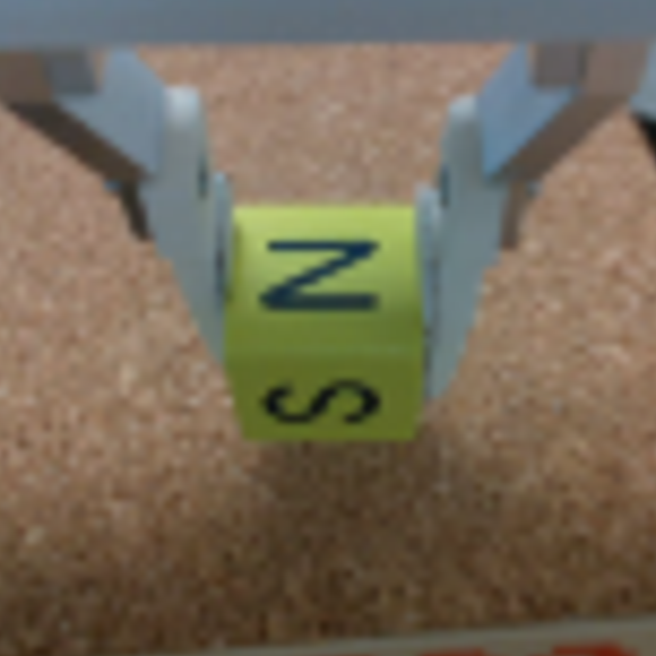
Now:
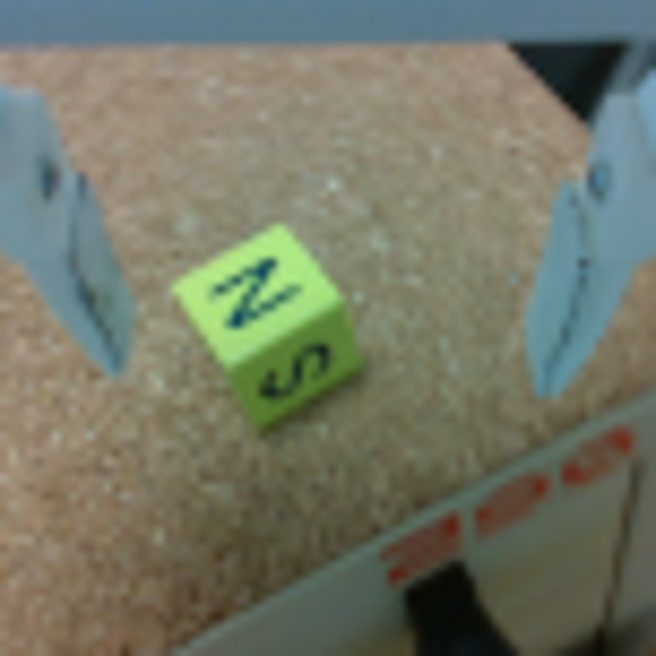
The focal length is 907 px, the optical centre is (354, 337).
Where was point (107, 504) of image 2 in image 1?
[7, 480]
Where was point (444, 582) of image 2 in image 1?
out of view
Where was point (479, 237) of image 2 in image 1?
[542, 351]
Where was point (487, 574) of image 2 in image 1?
out of view
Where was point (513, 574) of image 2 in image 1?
out of view
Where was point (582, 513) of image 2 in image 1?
out of view
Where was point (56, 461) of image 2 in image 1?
out of view
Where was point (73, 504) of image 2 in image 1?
out of view
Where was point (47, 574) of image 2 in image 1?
out of view
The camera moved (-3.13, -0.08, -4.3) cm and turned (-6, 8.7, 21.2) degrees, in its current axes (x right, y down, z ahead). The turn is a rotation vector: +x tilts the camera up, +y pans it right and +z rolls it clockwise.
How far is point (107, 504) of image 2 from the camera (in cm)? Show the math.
In image 1: (7, 480)
Lens distortion: small
Without the rotation = (7, 480) rotated by (6, -8.7, -21.2) degrees = (-87, 539)
Shift in x = -87 - 107 = -194 px
Pixels from centre = -87 - 354 = -441 px
Depth = (focal length * move right - pixels from centre * move ahead) / shift = (907 * (-3.13) - (-441) * (-4.3)) / (-194) = (-2838.91 - 1896.3) / (-194) = -4735.21 / (-194) = 24.4 cm
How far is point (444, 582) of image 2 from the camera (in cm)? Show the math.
In image 1: out of view, so can't triangulate
Estimated depth ~ 26.7 cm
